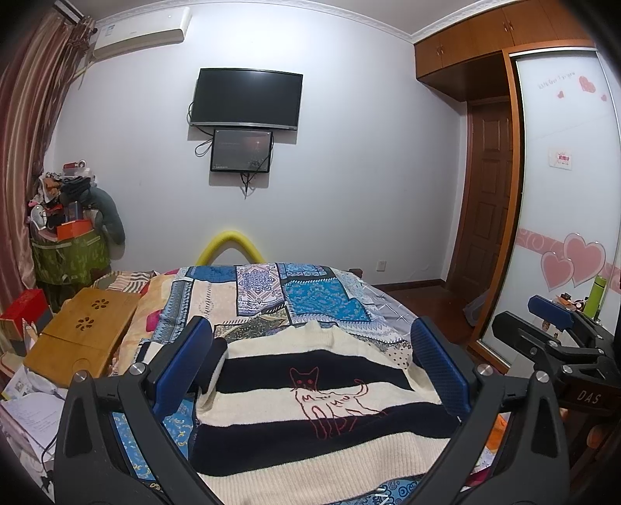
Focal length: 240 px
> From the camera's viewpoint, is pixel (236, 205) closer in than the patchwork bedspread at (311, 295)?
No.
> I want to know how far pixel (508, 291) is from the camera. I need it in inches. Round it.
42 inches or so.
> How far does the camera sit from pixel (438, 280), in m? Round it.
2.40 meters from the camera.
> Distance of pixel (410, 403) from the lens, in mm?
The camera is 315 millimeters from pixel (410, 403).
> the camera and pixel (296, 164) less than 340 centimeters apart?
Yes.
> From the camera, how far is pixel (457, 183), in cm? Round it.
212 centimeters.
